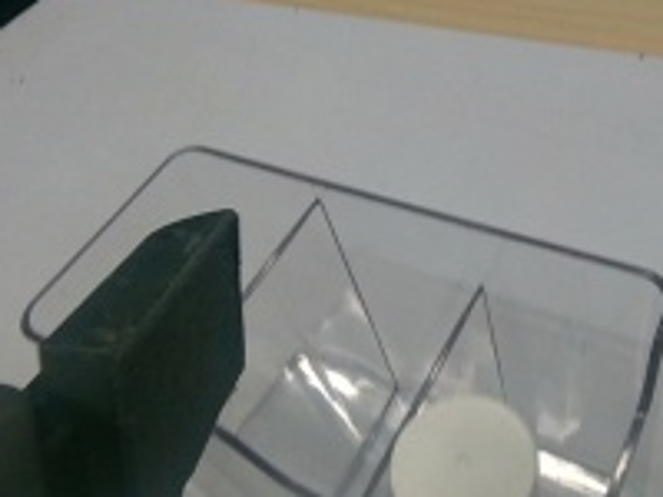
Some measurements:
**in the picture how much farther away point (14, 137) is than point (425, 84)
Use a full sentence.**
Taking point (425, 84) as the reference, point (14, 137) is farther away by 6.7 centimetres.

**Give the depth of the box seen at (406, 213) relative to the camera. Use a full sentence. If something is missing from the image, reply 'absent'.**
The distance between the camera and the box seen at (406, 213) comes out to 16.0 centimetres.

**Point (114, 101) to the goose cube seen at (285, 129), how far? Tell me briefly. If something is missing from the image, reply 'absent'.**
absent

